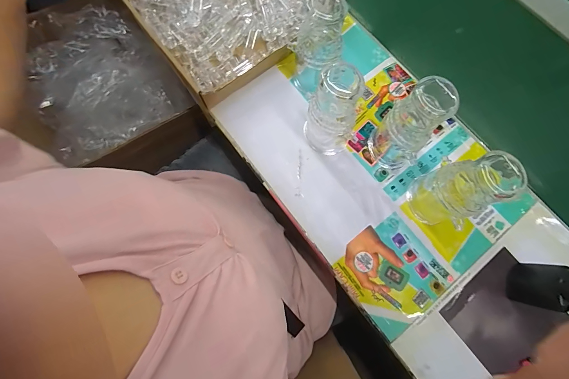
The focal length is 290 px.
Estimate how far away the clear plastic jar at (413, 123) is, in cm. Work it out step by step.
Edges: (448, 81), (377, 162)
Real span ~ 15.4 cm
Apparent span = sqrt((448 - 377)**2 + (162 - 81)**2) = 108 px
Distance from the camera = focal length * real span / apparent span = 290 * 15.4 / 108 = 41.4 cm
